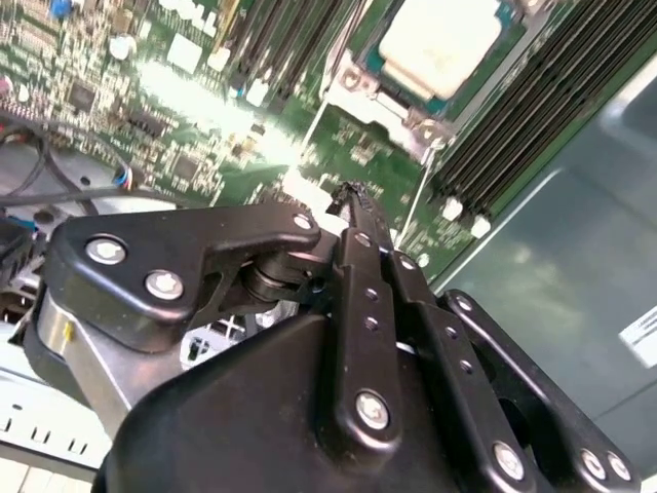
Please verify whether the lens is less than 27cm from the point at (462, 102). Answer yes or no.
yes
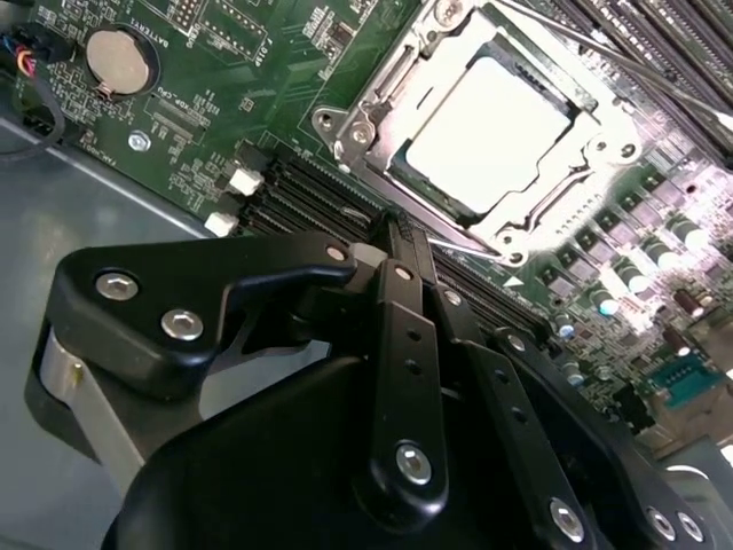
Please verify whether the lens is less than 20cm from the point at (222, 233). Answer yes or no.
yes
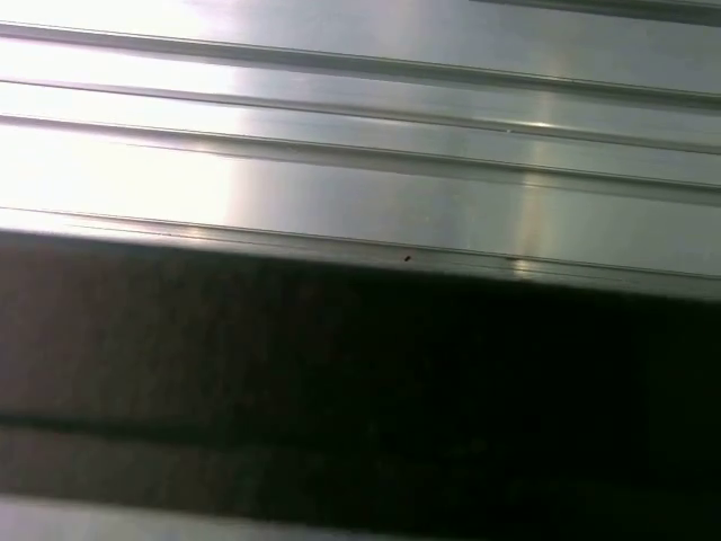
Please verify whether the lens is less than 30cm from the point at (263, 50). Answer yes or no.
yes
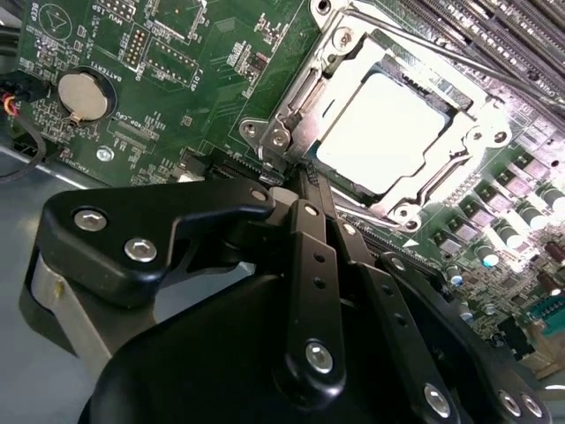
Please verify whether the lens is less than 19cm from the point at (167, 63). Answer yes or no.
yes
